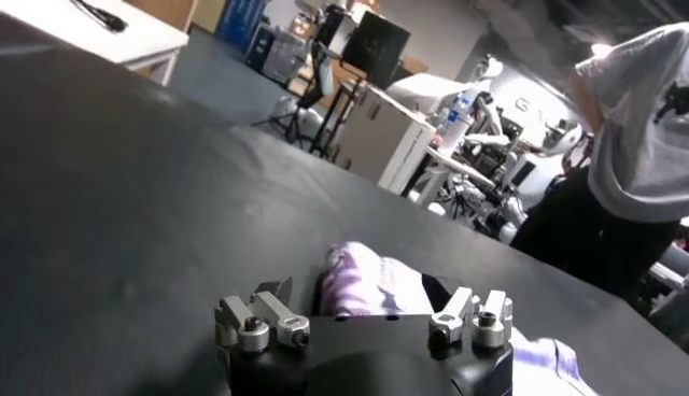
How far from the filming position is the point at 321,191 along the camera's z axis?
449mm

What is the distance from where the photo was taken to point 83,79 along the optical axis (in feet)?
1.238

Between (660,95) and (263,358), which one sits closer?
(263,358)

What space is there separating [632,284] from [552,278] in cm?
66.3

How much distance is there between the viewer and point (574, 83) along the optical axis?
1.294 metres

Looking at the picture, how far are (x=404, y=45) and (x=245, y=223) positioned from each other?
6.601ft

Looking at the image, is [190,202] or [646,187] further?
[646,187]

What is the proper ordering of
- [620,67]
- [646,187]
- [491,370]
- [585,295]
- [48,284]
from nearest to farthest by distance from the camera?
1. [491,370]
2. [48,284]
3. [585,295]
4. [646,187]
5. [620,67]

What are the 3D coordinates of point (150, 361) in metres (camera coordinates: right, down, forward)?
(-0.090, 0.075, 0.162)

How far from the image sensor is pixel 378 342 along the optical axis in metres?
0.155

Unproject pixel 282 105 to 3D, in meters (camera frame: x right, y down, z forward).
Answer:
(-0.678, -1.013, 3.835)

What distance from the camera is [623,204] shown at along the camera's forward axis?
3.487 ft

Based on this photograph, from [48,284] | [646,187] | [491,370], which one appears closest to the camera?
[491,370]

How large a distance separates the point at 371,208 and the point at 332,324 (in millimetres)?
329

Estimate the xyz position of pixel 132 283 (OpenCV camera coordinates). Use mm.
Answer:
(-117, 46, 193)

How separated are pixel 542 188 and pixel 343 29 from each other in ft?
6.476

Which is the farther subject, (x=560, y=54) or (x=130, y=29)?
(x=560, y=54)

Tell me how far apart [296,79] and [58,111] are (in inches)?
219.93

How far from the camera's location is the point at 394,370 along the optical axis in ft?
0.431

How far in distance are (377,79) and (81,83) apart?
6.245 ft

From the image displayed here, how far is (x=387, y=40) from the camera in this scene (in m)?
2.053

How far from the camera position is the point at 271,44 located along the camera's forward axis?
5923 millimetres

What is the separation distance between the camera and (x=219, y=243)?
26.0 cm
